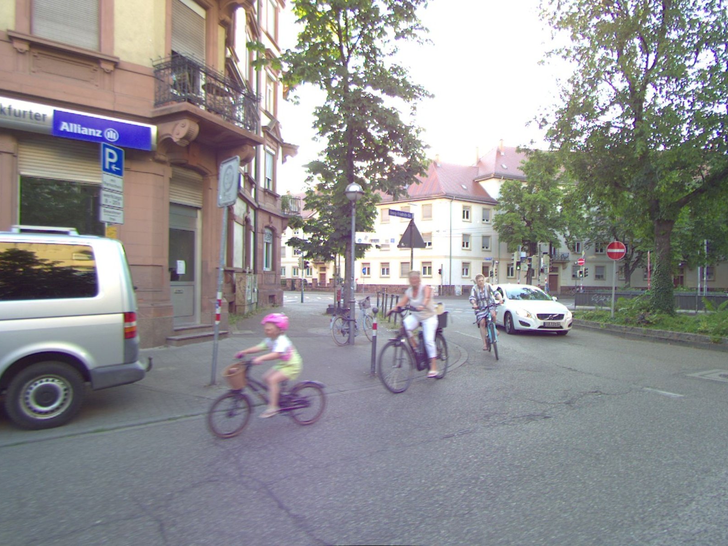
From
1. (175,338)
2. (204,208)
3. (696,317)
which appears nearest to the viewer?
(175,338)

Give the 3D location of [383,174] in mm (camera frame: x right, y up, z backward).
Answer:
(487, 2338, -11091)

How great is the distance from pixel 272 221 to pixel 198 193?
39.3 ft

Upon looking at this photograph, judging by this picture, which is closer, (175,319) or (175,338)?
(175,338)

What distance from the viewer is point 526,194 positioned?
1732 inches

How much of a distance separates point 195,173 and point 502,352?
798 cm

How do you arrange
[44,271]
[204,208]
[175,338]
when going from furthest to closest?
[204,208] > [175,338] > [44,271]

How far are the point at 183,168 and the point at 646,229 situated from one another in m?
14.8

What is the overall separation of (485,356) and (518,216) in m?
42.6

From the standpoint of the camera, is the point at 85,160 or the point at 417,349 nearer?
the point at 417,349

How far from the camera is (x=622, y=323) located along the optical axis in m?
13.6

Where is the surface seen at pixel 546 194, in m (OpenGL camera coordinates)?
(18.84, 7.71, -45.61)

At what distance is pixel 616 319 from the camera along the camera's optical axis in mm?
13976

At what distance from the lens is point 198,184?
424 inches

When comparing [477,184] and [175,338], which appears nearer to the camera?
[175,338]

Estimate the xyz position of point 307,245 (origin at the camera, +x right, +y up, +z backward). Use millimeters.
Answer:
(-2225, 1049, -17854)

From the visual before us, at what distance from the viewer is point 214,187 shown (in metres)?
6.70

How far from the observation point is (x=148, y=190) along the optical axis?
935 cm

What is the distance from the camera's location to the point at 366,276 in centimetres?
5292

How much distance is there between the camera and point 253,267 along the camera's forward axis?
20664mm

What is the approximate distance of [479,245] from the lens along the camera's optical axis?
166 ft

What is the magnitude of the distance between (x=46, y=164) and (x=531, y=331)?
40.3 ft

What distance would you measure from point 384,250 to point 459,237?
28.4 feet
